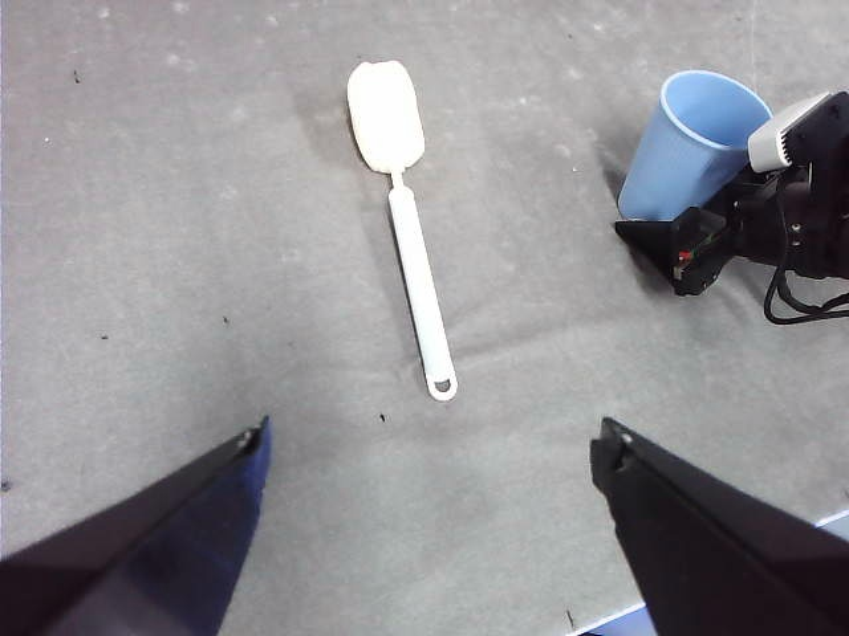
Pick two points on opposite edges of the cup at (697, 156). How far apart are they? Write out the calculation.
Actual size ≈ 6.9 cm
Edge pixels: (644, 134), (736, 172)
Apparent size = √((736 - 644)² + (172 - 134)²) = 100 px
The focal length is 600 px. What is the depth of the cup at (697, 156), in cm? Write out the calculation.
Depth = focal length · actual size / apparent size = 600 · 6.9 / 100 = 41.4 cm
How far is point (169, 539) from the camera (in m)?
0.09
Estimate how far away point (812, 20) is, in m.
0.71
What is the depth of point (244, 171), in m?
0.46
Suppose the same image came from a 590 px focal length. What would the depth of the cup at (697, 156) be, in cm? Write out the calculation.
Depth = focal length · actual size / apparent size = 590 · 6.9 / 100 = 40.7 cm
